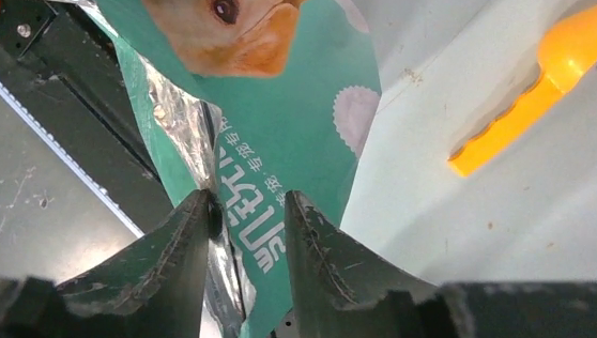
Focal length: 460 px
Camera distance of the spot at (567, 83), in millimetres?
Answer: 406 mm
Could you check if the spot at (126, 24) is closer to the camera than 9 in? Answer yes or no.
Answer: yes
